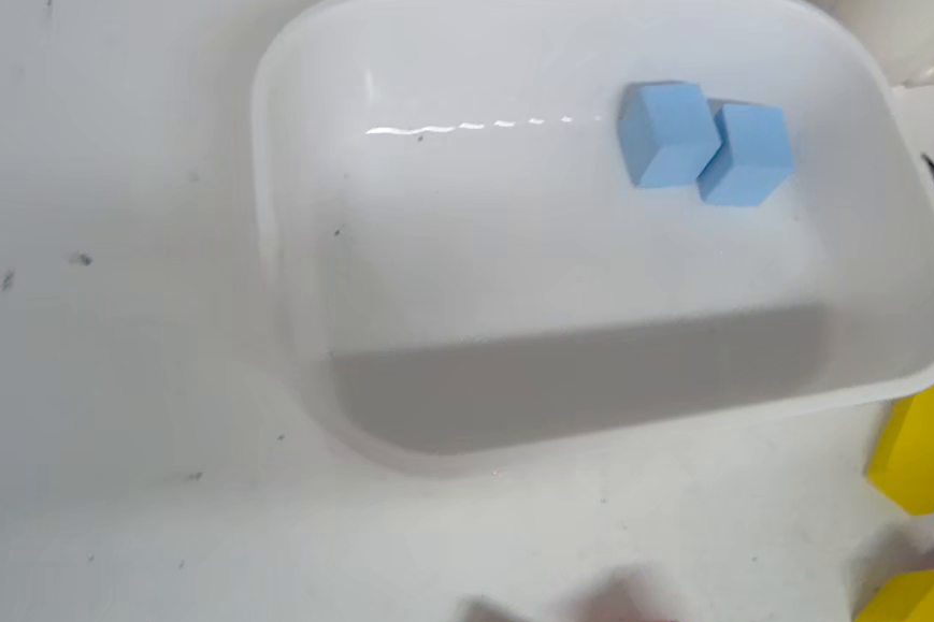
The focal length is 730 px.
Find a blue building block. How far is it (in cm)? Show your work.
Location: (669, 132)
Edge pixels: (619, 138), (718, 130)
Apparent size = sqrt((718 - 619)^2 + (138 - 130)^2) = 99 px
Real size ≈ 4.1 cm
Distance from the camera = focal length * real size / apparent size = 730 * 4.1 / 99 = 30.2 cm
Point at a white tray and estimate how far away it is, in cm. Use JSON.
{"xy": [511, 302], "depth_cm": 29.1}
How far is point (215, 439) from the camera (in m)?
0.25
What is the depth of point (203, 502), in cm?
24.3
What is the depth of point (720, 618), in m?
0.26
